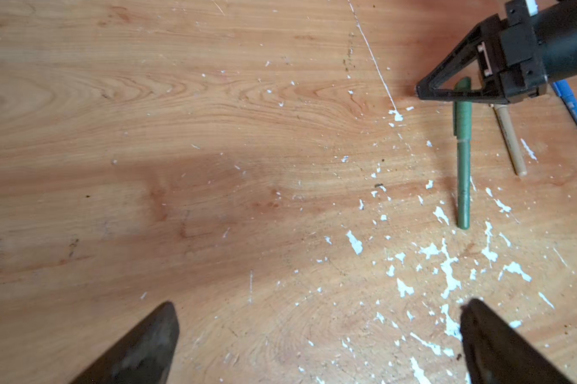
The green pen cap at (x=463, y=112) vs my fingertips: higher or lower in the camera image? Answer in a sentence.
In the camera image, the green pen cap at (x=463, y=112) appears higher than the fingertips.
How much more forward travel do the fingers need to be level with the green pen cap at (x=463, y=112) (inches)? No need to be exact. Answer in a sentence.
Along the gripper's pointing direction, the green pen cap at (x=463, y=112) lies ahead of the fingertips by 8 in.
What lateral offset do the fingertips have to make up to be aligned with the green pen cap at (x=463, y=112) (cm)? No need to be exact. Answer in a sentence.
I need to move sideways to line up with the green pen cap at (x=463, y=112), and the move is 14 cm to the right.
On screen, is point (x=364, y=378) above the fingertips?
No.
